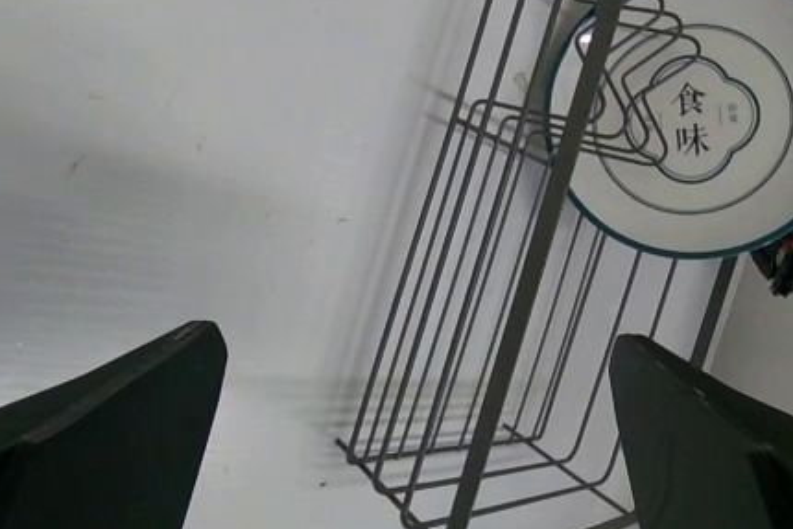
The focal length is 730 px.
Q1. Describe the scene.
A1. A dark wire rack stands on a pale, slightly marked surface, with a round white plate held in it at the upper right. Two dark gripper fingers reach in from the lower left and lower right. Something dark and red is partly visible at the right edge.

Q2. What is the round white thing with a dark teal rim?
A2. A plate with Chinese characters

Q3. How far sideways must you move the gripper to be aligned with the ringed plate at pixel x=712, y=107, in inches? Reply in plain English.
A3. The sideways correction needed to align the end effector with the ringed plate at pixel x=712, y=107 is 6.5 inches right.

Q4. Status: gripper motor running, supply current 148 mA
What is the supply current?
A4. 148 mA

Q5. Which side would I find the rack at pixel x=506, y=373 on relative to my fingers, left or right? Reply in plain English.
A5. In the photo, the rack at pixel x=506, y=373 is found to the right of the gripper.

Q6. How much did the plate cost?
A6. The photo can't show what the plate cost.

